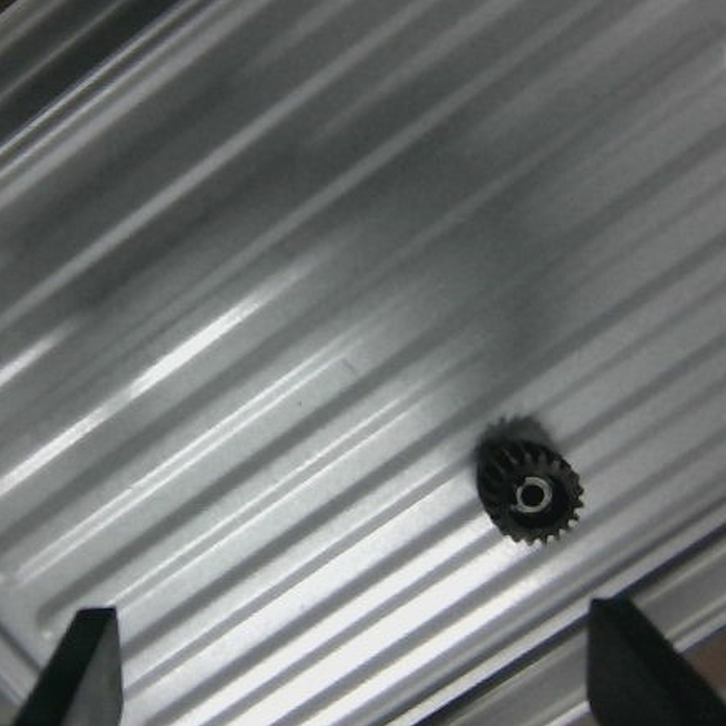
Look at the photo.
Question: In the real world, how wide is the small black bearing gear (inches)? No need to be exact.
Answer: approx. 1 in

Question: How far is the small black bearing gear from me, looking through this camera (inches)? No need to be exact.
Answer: approx. 7 in

